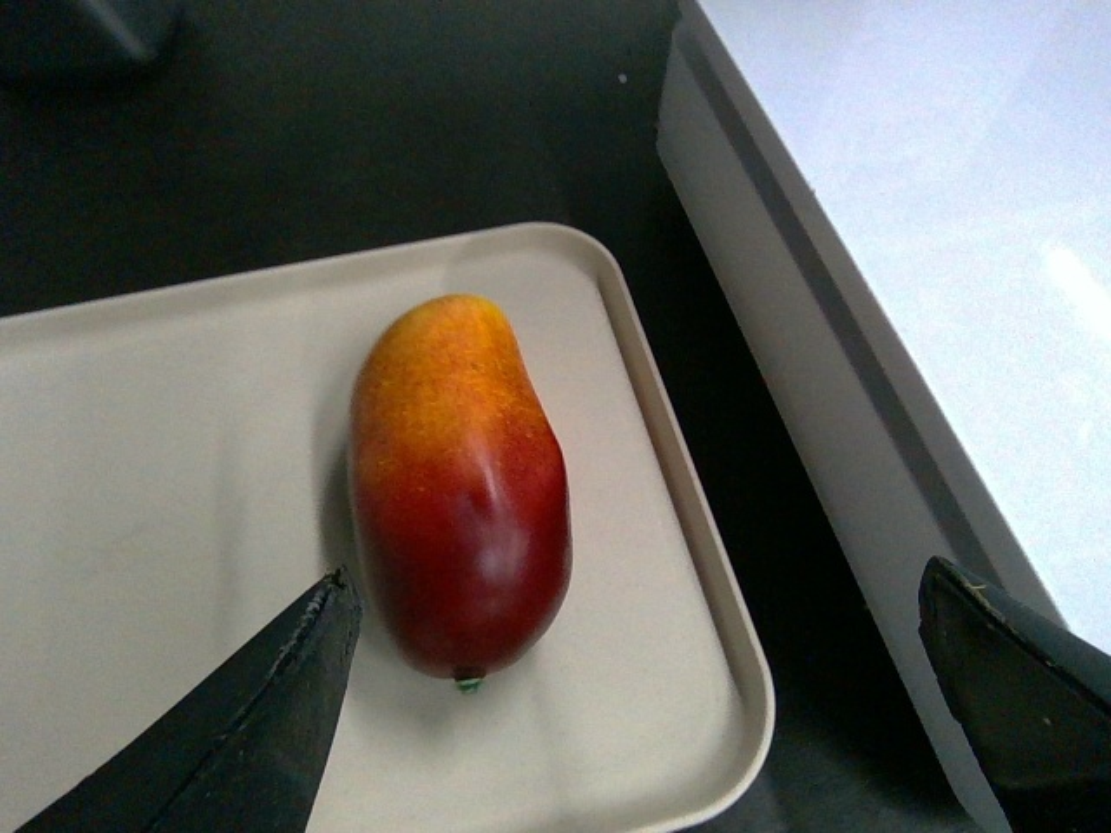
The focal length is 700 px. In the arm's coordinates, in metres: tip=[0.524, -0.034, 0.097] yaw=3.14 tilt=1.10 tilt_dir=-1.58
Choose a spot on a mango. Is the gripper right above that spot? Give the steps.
Mango: pixel (457, 488)
Where the gripper would land: (609, 726)
Offset right in the image ~ -0.038 m
Offset up in the image ~ 0.050 m
Image right, in the arm's axes = (cos(yaw), sin(yaw)) = (cos(3.14), sin(3.14)) = (-1.000, 0.002)
Image up, in the arm's axes = (-sin(yaw), cos(yaw)) = (-0.002, -1.000)
Move = offset right * image right + offset up * image up = -0.038 * (-1.000, 0.002) + 0.050 * (-0.002, -1.000) = (0.038, -0.050) m
New position = tip + move = (0.524, -0.034) + (0.038, -0.050) = (0.562, -0.084) m
Distance to move = sqrt(0.038**2 + (-0.050)**2) = 0.063 m
Lined up (within 0.02 m)? 0.063 >= 0.02, so no
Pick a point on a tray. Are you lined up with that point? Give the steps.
Tray: pixel (158, 467)
Where the gripper would land: (609, 726)
Offset right in the image ~ -0.152 m
Offset up in the image ~ 0.087 m
Image right, in the arm's axes = (cos(yaw), sin(yaw)) = (cos(3.14), sin(3.14)) = (-1.000, 0.002)
Image up, in the arm's axes = (-sin(yaw), cos(yaw)) = (-0.002, -1.000)
Move = offset right * image right + offset up * image up = -0.152 * (-1.000, 0.002) + 0.087 * (-0.002, -1.000) = (0.152, -0.087) m
New position = tip + move = (0.524, -0.034) + (0.152, -0.087) = (0.676, -0.121) m
Distance to move = sqrt(0.152**2 + (-0.087)**2) = 0.175 m
Lined up (within 0.02 m)? 0.175 >= 0.02, so no
